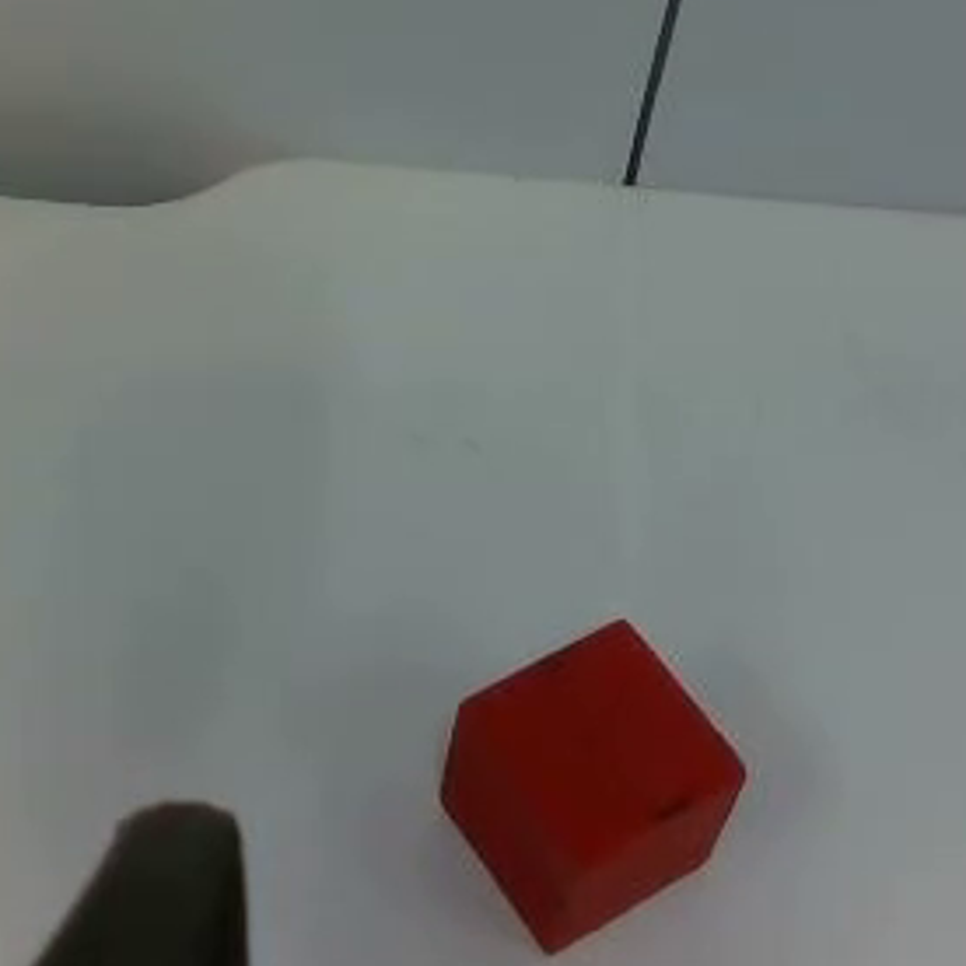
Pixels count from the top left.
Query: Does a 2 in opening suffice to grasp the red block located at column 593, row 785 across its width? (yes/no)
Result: No.
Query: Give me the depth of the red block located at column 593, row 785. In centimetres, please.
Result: Around 49.8 cm.
